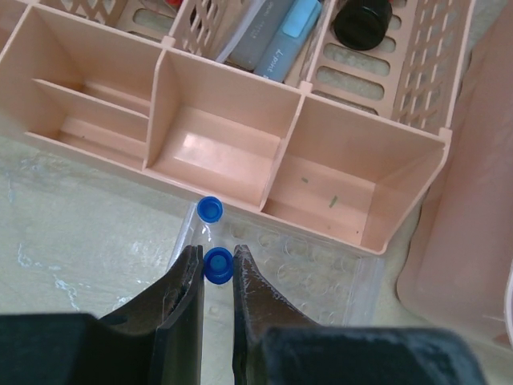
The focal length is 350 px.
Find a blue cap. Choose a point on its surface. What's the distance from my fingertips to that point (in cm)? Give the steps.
Where the fingertips would meet: pixel (220, 254), depth ~ 14.8 cm
Blue cap: pixel (217, 257), depth ~ 13.0 cm
Forward = object depth - fingertip depth = 13.0 - 14.8 = -1.8 cm
Right of the fingertips ~ 0.0 cm
Down from the fingertips ~ -0.2 cm
Total distance = sqrt(forward**2 + right**2 + down**2) = sqrt((-1.8)**2 + 0.0**2 + (-0.2)**2) = 1.8 cm
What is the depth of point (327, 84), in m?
0.280
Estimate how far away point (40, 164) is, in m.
0.259
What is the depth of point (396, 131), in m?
0.190
